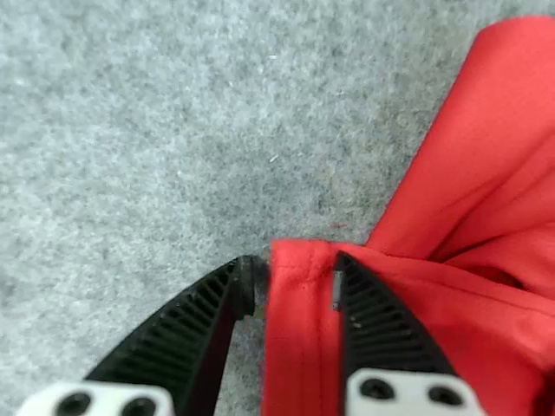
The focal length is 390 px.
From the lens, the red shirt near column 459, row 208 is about 4.6 inches away.
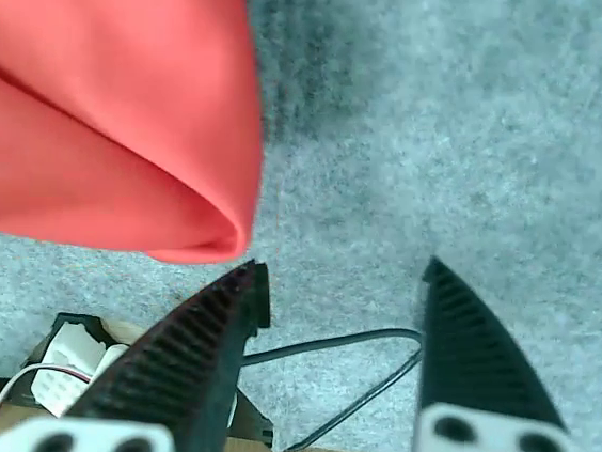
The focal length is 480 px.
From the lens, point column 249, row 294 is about 4.8 inches away.
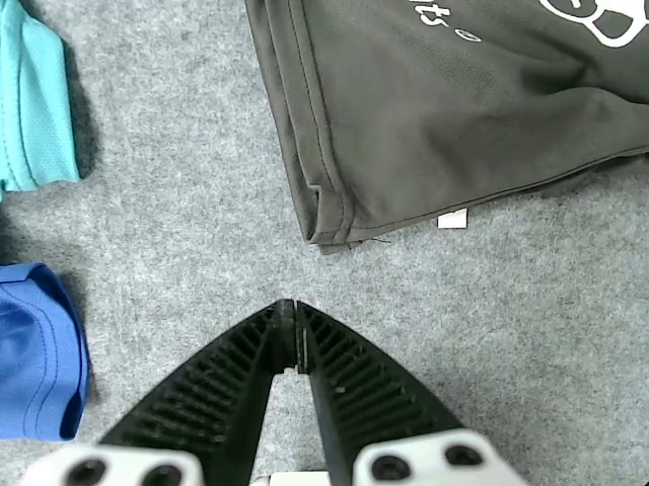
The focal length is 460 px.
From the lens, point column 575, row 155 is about 8.6 inches away.
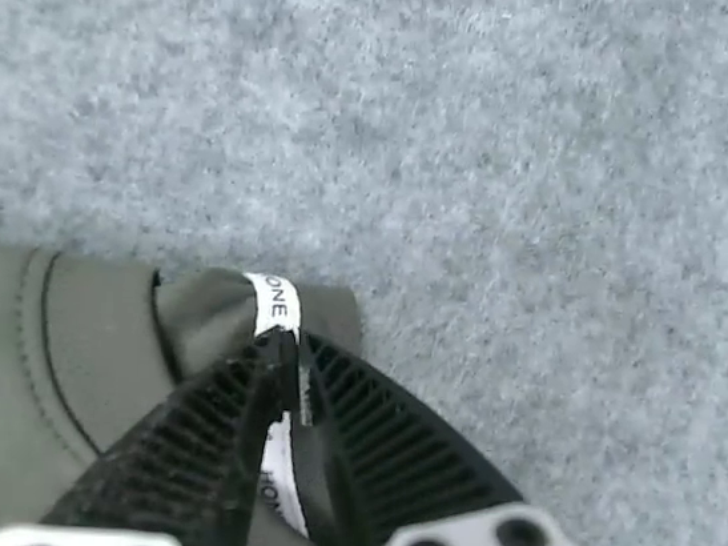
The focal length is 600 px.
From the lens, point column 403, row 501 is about 3.5 inches away.
